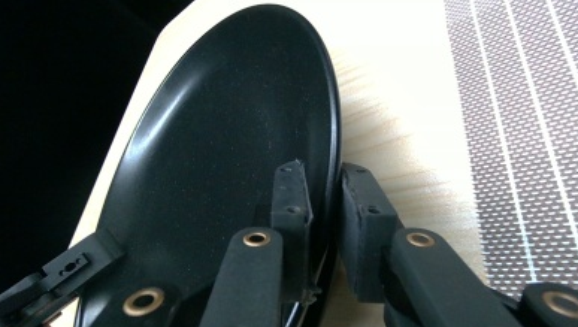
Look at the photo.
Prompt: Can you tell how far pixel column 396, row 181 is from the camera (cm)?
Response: 15

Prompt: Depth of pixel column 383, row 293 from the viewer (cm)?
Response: 7

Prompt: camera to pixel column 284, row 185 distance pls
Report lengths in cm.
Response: 9

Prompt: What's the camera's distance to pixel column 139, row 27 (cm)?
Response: 143

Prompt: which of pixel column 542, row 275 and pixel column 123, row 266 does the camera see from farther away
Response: pixel column 123, row 266

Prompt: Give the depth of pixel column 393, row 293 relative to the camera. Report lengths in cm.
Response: 7

